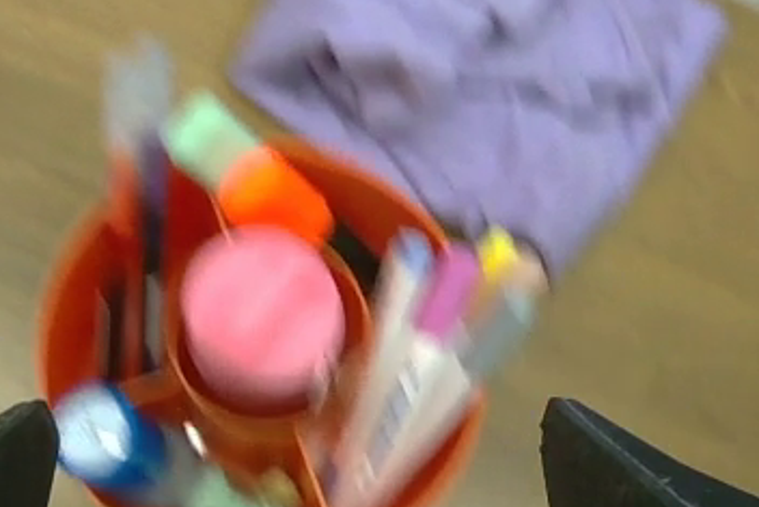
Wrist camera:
how far till the fingertips are even with the lilac cloth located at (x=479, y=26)
A) 12.0 cm B) 57.8 cm C) 5.5 cm D) 26.3 cm
D
For alignment with the lilac cloth, is a left correction of the hand required?
A) Yes B) No
B
